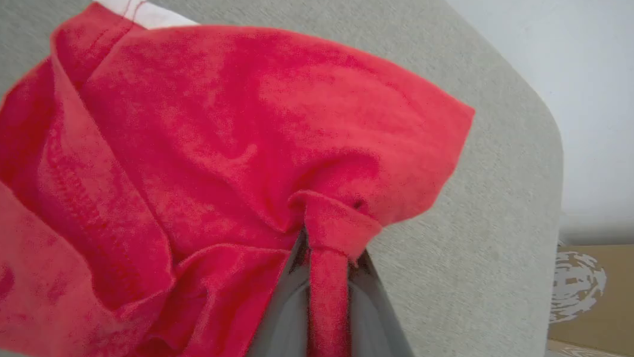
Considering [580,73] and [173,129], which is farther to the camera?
[580,73]

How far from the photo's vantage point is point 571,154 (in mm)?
530

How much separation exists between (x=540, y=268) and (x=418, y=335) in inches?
6.86

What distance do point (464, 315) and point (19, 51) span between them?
1.076ft

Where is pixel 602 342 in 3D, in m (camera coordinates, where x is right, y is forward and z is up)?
(0.604, 0.559, -0.348)

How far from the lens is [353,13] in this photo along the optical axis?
0.229 metres

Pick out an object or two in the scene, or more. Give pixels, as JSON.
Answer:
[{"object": "garment", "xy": [216, 126]}]

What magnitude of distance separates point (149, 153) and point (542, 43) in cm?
50.3

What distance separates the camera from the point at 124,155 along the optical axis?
0.143 meters

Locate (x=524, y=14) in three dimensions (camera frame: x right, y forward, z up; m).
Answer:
(0.275, 0.378, 0.218)

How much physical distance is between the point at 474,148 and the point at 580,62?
0.296m

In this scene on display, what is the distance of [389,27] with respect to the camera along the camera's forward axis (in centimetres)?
24.1

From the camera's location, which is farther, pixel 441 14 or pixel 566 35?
pixel 566 35

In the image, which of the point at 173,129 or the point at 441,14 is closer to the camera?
the point at 173,129

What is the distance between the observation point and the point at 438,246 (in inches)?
9.27

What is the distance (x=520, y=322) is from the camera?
26.4 cm

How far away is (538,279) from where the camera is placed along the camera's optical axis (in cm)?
28.5

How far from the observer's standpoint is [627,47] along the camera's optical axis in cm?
35.0
